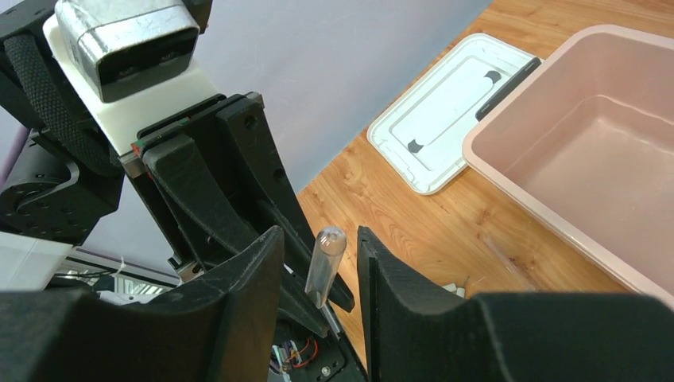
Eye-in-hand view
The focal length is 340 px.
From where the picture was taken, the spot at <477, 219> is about 51 cm away.
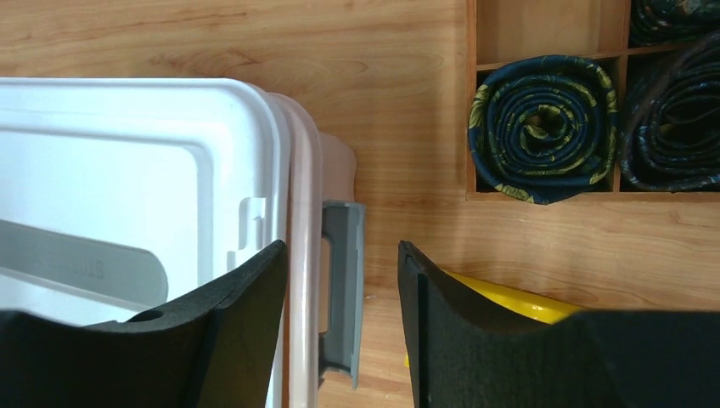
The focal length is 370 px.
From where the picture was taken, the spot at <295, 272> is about 19 cm away.
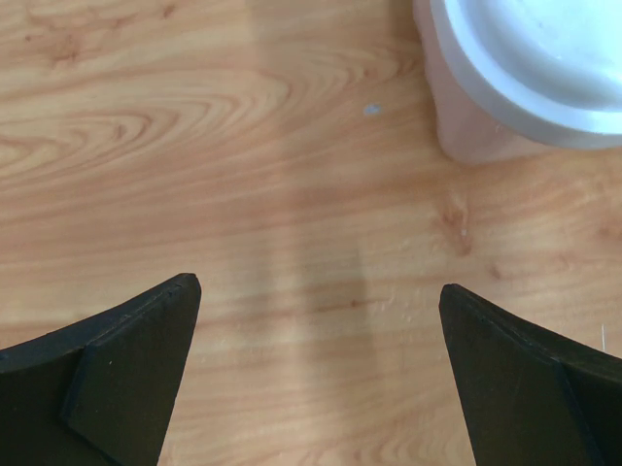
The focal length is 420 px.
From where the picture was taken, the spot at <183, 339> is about 14 cm away.
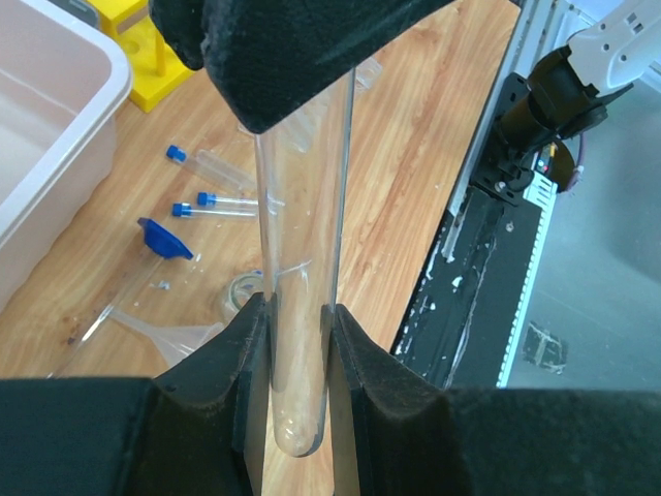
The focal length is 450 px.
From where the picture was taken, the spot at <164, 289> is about 40 cm away.
